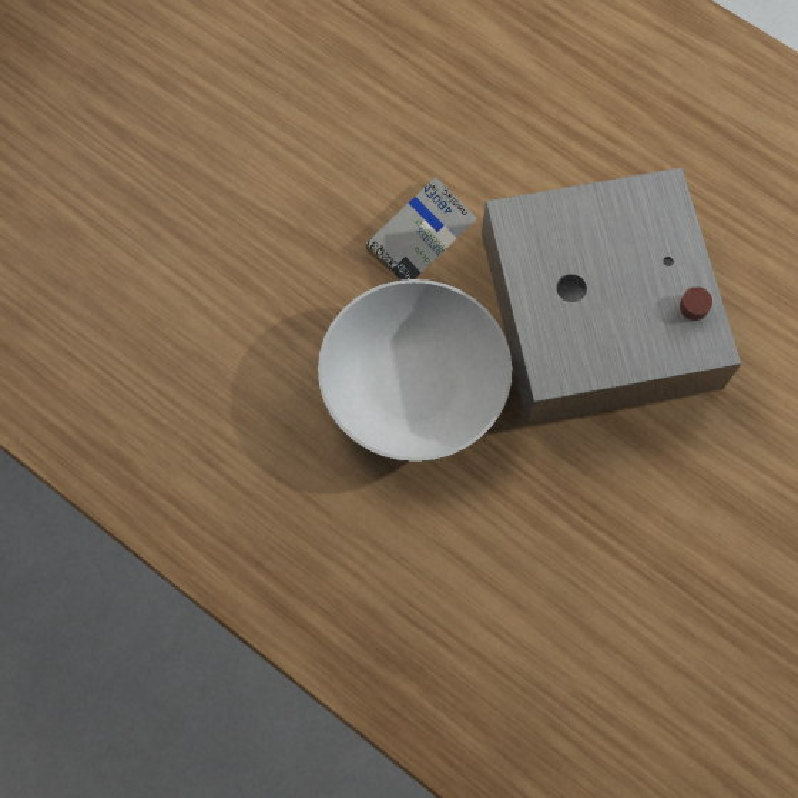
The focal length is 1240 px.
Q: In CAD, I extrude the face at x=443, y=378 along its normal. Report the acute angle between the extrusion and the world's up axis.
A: 0°
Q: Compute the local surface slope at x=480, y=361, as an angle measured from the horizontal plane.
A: 42°
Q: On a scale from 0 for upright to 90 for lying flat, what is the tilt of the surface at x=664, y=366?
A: 90°
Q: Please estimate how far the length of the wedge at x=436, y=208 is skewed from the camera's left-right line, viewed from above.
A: 47°
